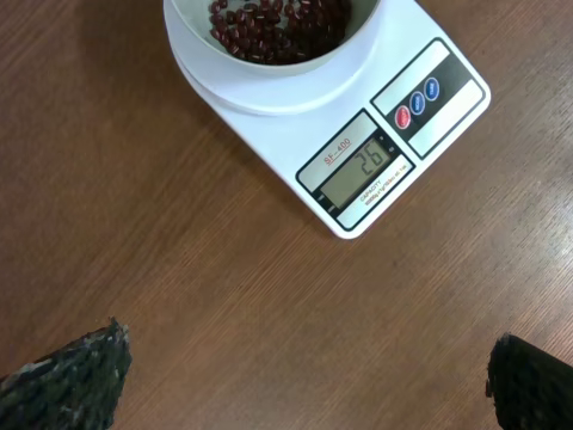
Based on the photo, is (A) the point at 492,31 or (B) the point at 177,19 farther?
(A) the point at 492,31

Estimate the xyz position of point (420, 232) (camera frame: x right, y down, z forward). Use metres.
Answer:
(0.101, 0.013, 0.284)

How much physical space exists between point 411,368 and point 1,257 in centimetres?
31.0

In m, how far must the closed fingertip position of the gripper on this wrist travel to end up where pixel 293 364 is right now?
0.205

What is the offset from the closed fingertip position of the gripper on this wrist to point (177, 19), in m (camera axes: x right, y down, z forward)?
(-0.065, -0.140, 0.119)

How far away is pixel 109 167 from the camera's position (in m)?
0.292

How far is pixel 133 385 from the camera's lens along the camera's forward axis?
0.288 meters

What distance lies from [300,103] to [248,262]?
12.0 centimetres

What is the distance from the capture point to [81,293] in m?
0.291

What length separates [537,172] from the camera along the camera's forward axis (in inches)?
11.10

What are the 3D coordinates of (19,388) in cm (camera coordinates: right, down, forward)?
(-4.4, 2.9, 6.6)

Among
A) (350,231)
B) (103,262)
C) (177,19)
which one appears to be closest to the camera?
(177,19)

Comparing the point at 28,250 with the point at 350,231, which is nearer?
the point at 350,231

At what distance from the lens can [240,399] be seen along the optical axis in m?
0.286

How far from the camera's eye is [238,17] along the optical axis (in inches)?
9.60

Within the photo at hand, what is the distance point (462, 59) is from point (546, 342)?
22.1 centimetres

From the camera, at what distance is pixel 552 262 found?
0.920ft

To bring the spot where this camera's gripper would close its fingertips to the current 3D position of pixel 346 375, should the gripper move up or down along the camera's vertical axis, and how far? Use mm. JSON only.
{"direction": "down", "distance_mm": 85}

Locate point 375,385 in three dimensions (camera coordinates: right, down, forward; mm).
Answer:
(67, 127, 283)

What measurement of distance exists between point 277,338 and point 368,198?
4.79 inches

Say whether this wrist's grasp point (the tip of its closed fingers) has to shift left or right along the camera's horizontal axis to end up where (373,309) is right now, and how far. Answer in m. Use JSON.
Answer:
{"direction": "right", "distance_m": 0.059}

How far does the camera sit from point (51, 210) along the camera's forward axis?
0.293m

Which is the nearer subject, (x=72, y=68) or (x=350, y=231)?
(x=350, y=231)

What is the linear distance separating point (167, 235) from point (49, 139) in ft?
0.366

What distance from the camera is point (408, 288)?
284mm

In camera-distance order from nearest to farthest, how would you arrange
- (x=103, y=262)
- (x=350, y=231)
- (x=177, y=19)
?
(x=177, y=19)
(x=350, y=231)
(x=103, y=262)

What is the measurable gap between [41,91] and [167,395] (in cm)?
24.1
